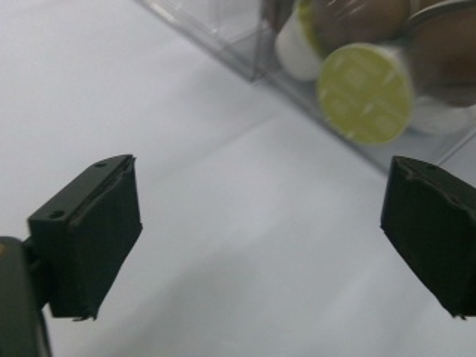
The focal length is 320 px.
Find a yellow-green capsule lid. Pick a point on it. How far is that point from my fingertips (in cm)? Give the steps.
Where the fingertips would meet: at (269, 184), depth ≈ 11.2 cm
Yellow-green capsule lid: at (363, 92), depth ≈ 16.0 cm
Ahead = object depth - fingertip depth = 16.0 - 11.2 = 4.8 cm
Right of the fingertips ≈ 5.1 cm
Down from the fingertips ≈ -4.5 cm
Straight-line distance = √(ahead² + right² + down²) = √(4.8² + 5.1² + (-4.5)²) = 8.3 cm
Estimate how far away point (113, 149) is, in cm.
17.8
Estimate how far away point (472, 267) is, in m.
0.07
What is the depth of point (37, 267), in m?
0.07
